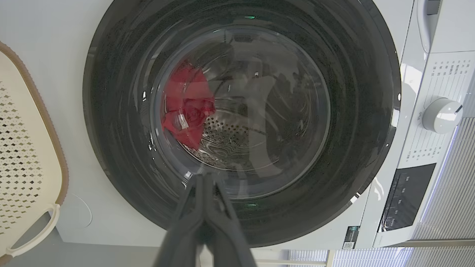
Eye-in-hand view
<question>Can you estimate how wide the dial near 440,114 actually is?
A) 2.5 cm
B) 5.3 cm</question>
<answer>B</answer>
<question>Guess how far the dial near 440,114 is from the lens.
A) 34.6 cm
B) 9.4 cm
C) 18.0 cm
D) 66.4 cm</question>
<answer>A</answer>
